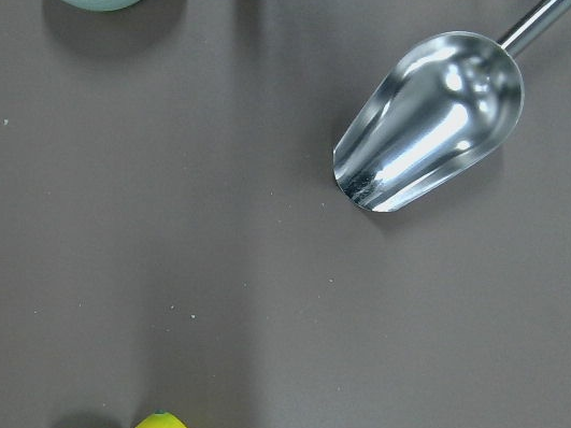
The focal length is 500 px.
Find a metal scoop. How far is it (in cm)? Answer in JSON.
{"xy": [445, 107], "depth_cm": 38.1}
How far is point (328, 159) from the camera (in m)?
0.418
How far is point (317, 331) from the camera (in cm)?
40.9
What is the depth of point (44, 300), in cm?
43.9
